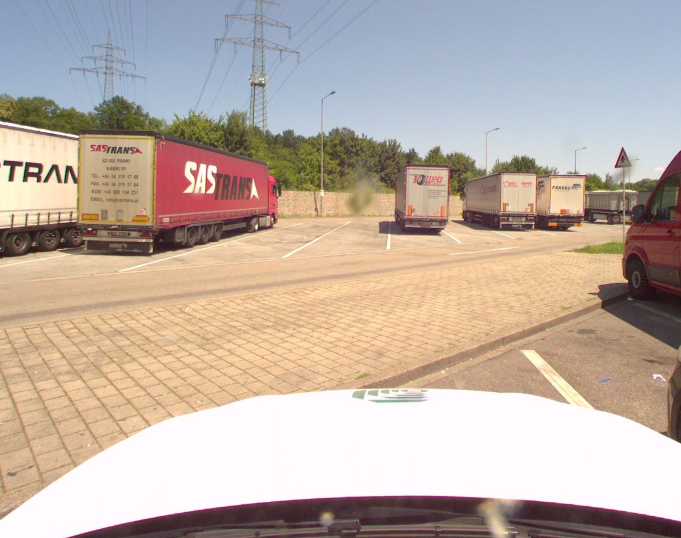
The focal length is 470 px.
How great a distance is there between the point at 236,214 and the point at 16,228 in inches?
370

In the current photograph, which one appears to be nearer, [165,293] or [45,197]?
[165,293]

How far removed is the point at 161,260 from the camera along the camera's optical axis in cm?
1509

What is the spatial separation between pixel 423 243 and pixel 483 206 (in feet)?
55.3

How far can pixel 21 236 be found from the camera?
1588 cm

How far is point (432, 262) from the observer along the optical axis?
13473 millimetres

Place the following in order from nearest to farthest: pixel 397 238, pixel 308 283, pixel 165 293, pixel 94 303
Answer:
pixel 94 303 → pixel 165 293 → pixel 308 283 → pixel 397 238

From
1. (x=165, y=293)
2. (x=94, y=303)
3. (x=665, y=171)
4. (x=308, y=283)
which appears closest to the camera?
(x=665, y=171)

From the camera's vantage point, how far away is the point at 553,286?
8444 millimetres

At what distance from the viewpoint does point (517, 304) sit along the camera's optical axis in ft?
23.1

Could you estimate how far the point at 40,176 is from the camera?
636 inches

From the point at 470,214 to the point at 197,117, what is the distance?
28107 millimetres

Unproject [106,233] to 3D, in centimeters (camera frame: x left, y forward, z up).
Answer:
(757, 1616, 121)

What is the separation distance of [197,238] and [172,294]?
10.8 metres

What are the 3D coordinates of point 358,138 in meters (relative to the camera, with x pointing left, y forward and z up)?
(-2.42, 56.33, 15.95)

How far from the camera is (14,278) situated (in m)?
12.1

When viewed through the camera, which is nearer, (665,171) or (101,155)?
(665,171)

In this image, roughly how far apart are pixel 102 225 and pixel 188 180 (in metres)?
3.38

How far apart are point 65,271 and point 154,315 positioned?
7.90 m

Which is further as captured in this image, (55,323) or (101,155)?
(101,155)

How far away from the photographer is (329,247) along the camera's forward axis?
63.9 feet

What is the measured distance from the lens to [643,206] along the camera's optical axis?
7211 mm

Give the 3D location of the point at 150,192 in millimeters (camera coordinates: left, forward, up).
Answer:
(5865, 15139, 2428)
